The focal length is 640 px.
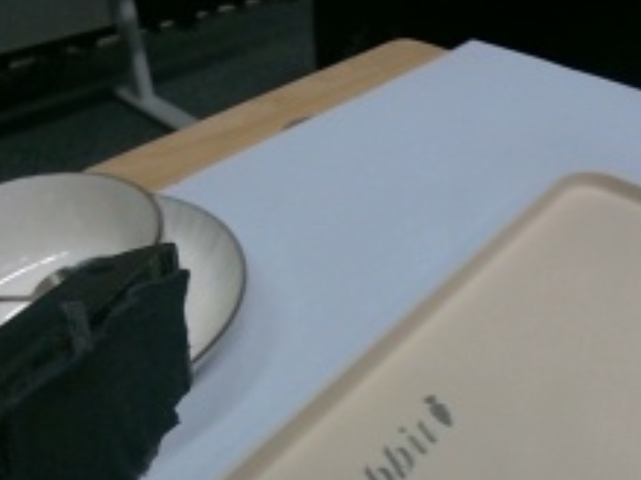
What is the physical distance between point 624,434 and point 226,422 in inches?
7.53

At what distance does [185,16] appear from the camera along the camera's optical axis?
255.1cm

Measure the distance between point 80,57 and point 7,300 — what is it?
217.2 centimetres

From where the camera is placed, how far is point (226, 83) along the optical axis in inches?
83.83

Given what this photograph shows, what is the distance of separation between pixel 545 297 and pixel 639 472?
0.121 m

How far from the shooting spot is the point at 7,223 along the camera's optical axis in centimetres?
34.6

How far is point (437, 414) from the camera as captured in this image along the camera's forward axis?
304 millimetres

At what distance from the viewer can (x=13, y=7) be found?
1685 millimetres

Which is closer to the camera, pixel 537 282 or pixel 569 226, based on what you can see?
pixel 537 282

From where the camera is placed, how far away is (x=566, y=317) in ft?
1.152

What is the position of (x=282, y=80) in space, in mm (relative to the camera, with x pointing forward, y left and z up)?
(2148, 116, 525)

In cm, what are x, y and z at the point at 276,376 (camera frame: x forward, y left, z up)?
(33.3, 2.1, -7.0)

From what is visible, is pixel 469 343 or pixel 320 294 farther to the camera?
pixel 320 294

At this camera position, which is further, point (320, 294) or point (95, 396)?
point (320, 294)

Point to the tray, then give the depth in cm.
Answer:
(627, 381), 31.1 cm

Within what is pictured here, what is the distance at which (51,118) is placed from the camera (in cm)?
195.3

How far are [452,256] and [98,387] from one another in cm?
34.8

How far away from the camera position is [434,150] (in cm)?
51.3
